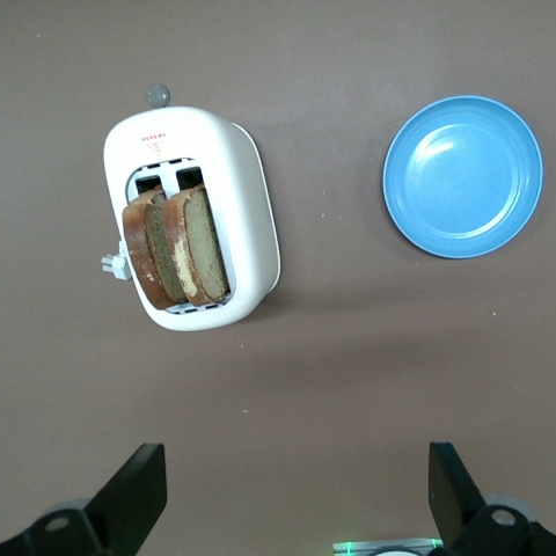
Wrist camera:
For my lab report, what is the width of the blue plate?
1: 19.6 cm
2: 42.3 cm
1
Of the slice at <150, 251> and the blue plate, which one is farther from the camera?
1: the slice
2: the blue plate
2
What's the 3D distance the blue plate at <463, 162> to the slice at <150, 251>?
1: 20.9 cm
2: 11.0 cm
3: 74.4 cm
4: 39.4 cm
4
